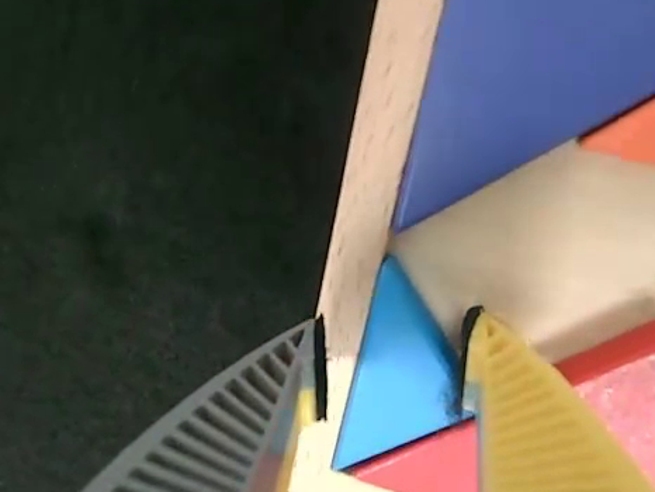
Pixel 463,373 nearer to the lens than pixel 30,457? yes
Is it the case that pixel 499,18 lies farther from the camera than pixel 72,314? no
the depth at pixel 20,210? (in millimetres) Roughly is fine. Digits only. 134
Quick one: depth of pixel 381,243? (in millimetres) Roughly is fine. Digits only. 116
depth of pixel 194,217
(in millimetres) Roughly is fine. Digits only. 124
I want to know how far pixel 499,18 is from pixel 194,217. (in millimetres) Roughly is fine. Digits only. 66
